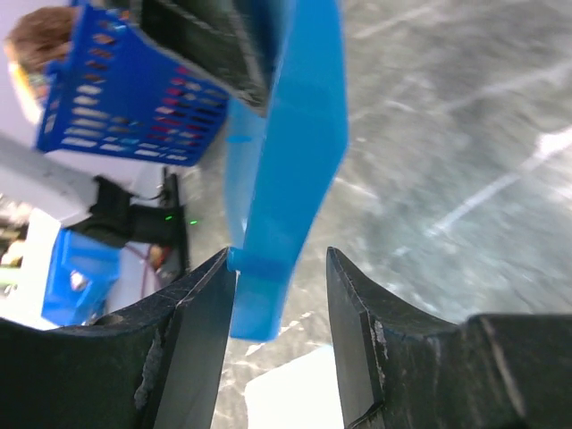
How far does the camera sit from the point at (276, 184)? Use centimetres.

Approx. 12.5 centimetres

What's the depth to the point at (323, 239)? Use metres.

Approx. 0.304 metres

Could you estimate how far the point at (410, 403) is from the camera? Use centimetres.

Approx. 5.2 centimetres

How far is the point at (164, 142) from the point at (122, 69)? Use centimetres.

Approx. 12.8 centimetres

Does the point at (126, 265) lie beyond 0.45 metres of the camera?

Yes

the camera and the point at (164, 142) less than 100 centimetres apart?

Yes

